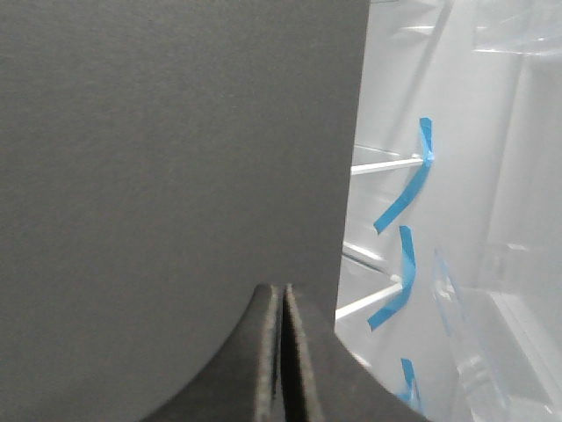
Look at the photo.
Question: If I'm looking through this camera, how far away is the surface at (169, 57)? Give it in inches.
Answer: Approximately 11.4 inches.

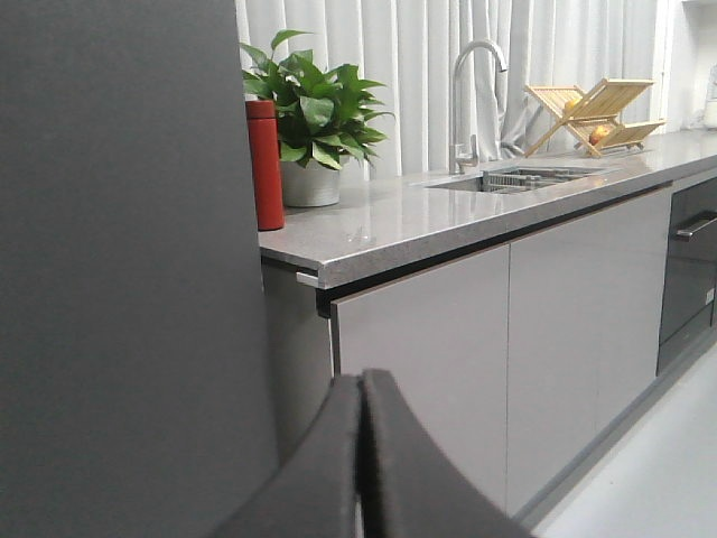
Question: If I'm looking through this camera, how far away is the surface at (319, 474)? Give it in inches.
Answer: Approximately 2.9 inches.

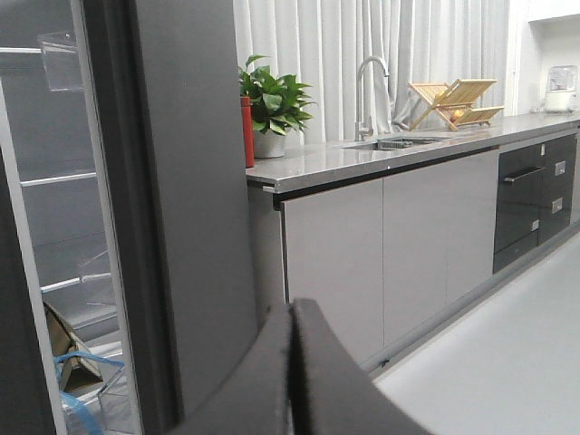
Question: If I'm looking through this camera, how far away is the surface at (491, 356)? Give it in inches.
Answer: Approximately 72.4 inches.

